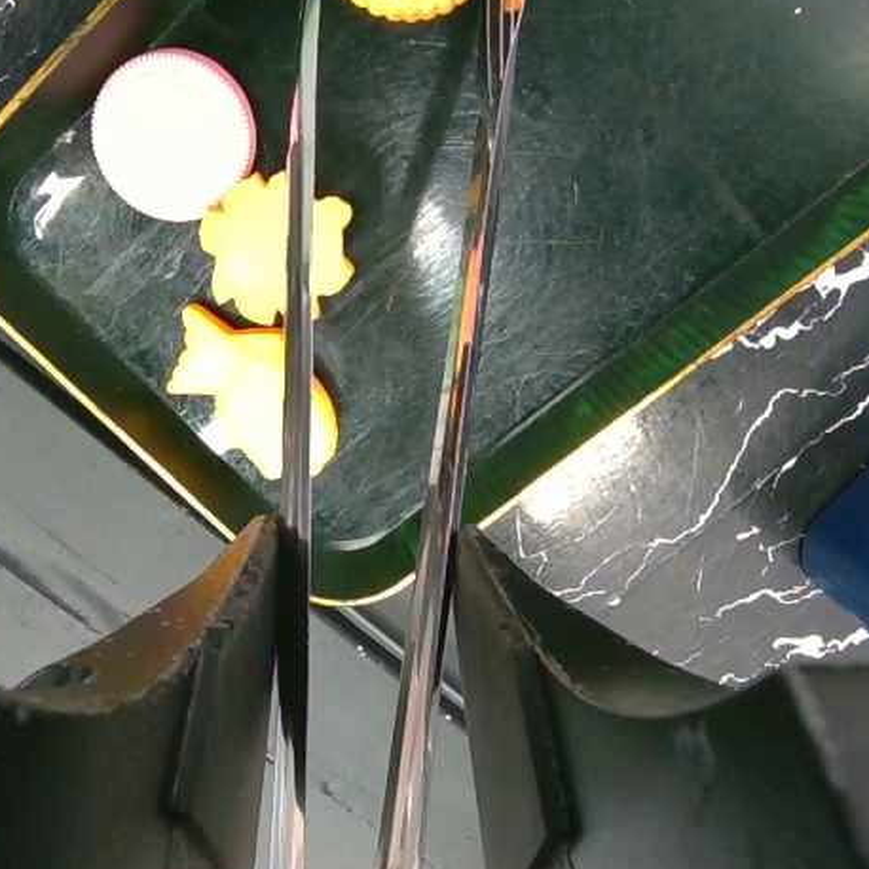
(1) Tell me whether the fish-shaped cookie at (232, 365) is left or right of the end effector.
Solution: Left
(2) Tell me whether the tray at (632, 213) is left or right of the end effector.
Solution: Right
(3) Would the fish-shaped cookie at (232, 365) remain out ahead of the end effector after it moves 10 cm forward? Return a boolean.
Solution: False
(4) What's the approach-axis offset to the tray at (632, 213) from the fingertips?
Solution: Roughly 119 mm
